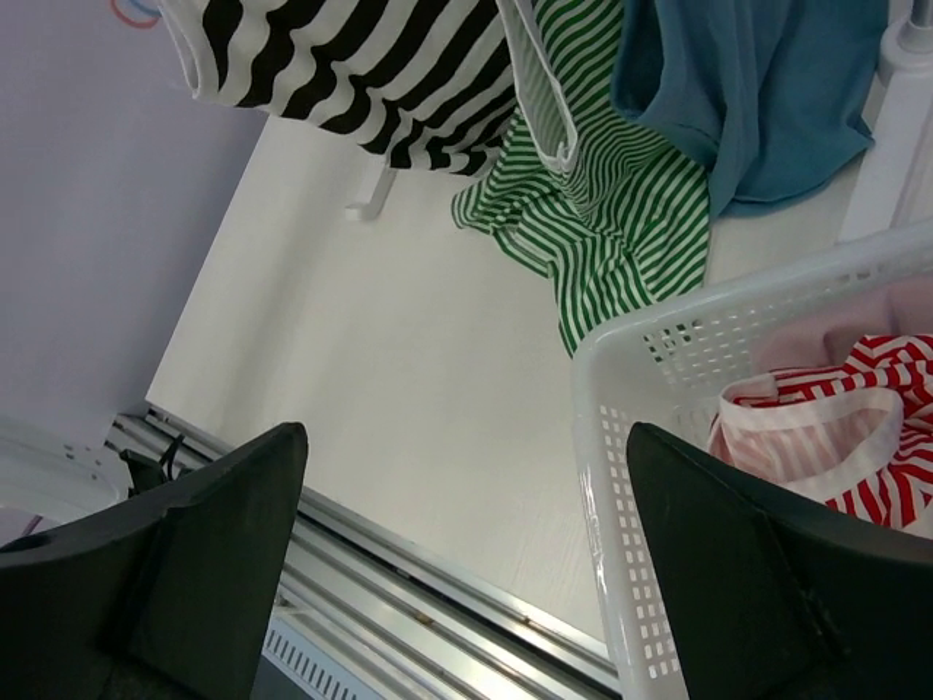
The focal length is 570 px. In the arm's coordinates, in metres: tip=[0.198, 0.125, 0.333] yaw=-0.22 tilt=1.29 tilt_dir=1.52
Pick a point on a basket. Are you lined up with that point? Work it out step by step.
Basket: at (611, 438)
Where the gripper would land if it went straight down: (694, 522)
Offset right in the picture ≈ -0.029 m
Offset up in the picture ≈ 0.048 m
Picture right, in the arm's axes = (cos(yaw), sin(yaw)) = (cos(-0.22), sin(-0.22)) = (0.976, -0.218)
Picture up, in the arm's axes = (-sin(yaw), cos(yaw)) = (0.218, 0.976)
Move = offset right × picture right + offset up × picture up = -0.029 × (0.976, -0.218) + 0.048 × (0.218, 0.976) = (-0.018, 0.053) m
New position = tip + move = (0.198, 0.125) + (-0.018, 0.053) = (0.180, 0.178) m
Distance to move = √((-0.018)² + 0.053²) = 0.056 m
Lined up (within 0.02 m)? 0.056 ≥ 0.02, so no
